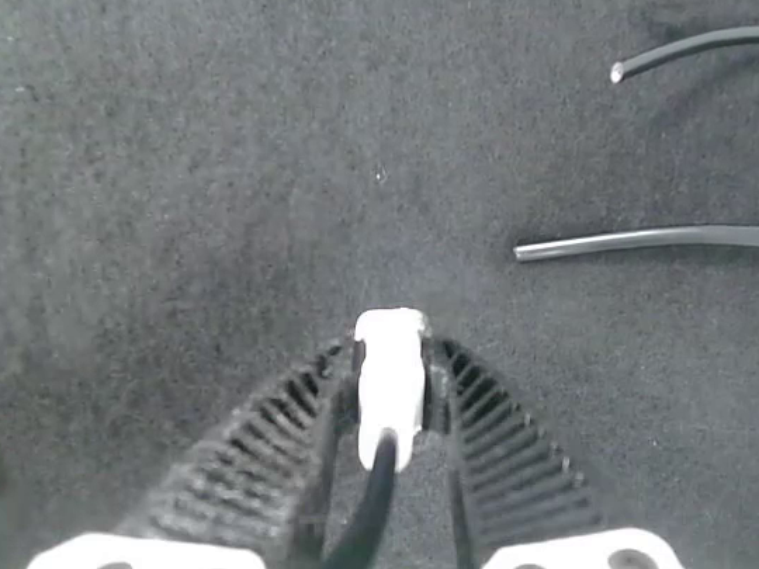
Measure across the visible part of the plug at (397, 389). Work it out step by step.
Physical span ≈ 1.2 cm
Edges: (359, 388), (424, 391)
Apparent span = √((424 - 359)² + (391 - 388)²) = 65 px
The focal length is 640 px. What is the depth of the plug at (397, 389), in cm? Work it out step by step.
Depth = focal length × physical span / apparent span = 640 × 1.2 / 65 = 11.8 cm
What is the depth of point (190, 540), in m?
0.079
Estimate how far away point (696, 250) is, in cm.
17.2
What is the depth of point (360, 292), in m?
0.179
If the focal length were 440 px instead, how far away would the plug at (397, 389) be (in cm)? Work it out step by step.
Depth = focal length × physical span / apparent span = 440 × 1.2 / 65 = 8.1 cm
